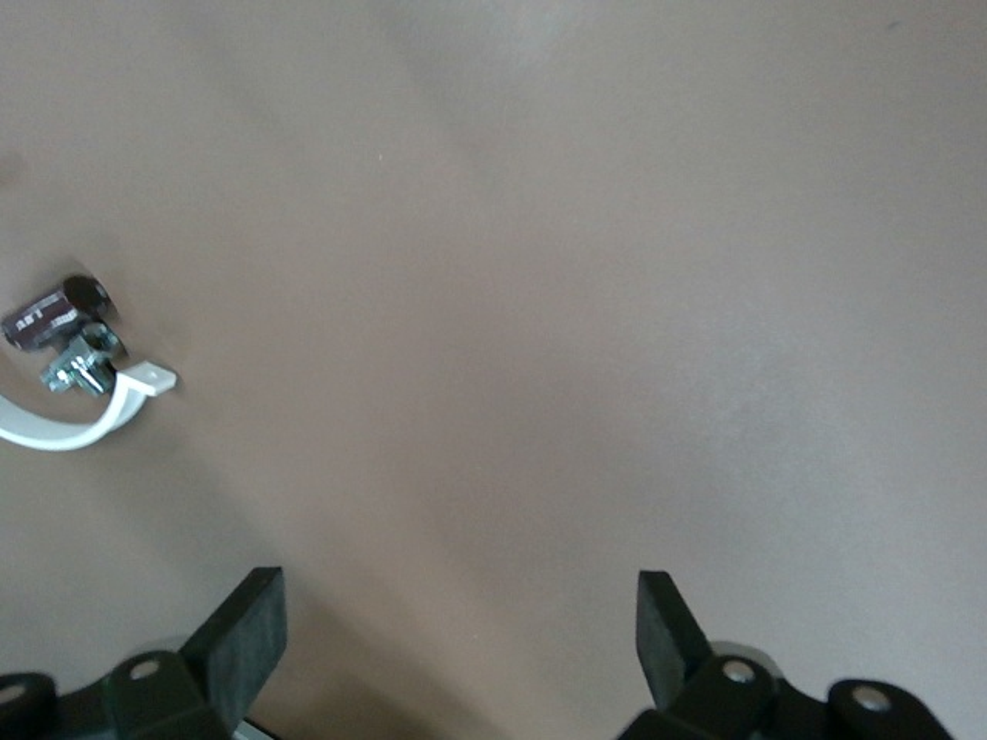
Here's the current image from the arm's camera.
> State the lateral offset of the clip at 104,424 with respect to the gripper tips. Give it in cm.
Roughly 25.7 centimetres left.
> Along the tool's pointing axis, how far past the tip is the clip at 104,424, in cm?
The clip at 104,424 is 23.8 centimetres ahead.
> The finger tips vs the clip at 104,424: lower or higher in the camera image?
The finger tips are lower in the camera image.
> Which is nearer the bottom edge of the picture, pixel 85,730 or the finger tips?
Pixel 85,730 is nearer the bottom of the picture than the finger tips.
